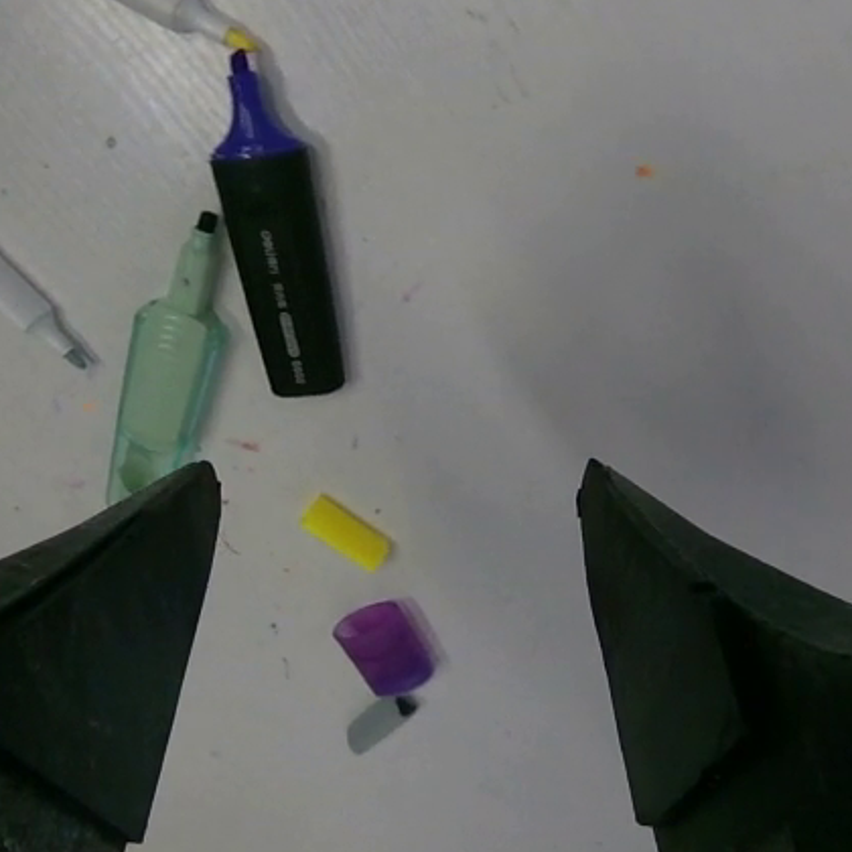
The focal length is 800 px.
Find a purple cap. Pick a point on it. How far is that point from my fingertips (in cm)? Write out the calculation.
Where the fingertips would meet: pixel (394, 482), depth ≈ 14.9 cm
Purple cap: pixel (382, 640), depth ≈ 27.8 cm
Ahead = object depth − fingertip depth = 27.8 − 14.9 = 12.9 cm
Right of the fingertips ≈ -0.9 cm
Down from the fingertips ≈ 7.1 cm
Straight-line distance = √(ahead² + right² + down²) = √(12.9² + (-0.9)² + 7.1²) = 14.8 cm
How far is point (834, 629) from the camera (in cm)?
7.4
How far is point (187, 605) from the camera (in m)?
0.131
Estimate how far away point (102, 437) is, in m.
0.273
